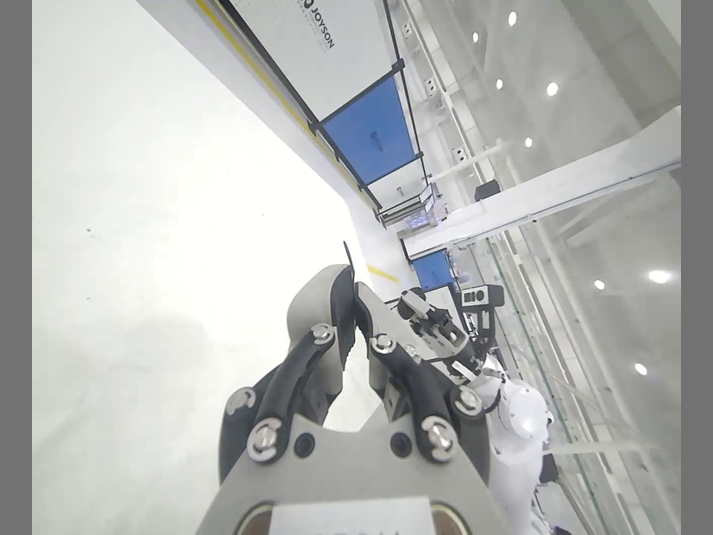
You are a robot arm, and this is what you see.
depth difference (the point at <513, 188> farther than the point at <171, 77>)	2.78 meters
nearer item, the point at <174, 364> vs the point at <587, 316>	The point at <174, 364>
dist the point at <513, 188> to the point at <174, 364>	3.91 meters
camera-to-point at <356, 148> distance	2.62 meters
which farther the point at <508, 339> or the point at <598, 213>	The point at <508, 339>
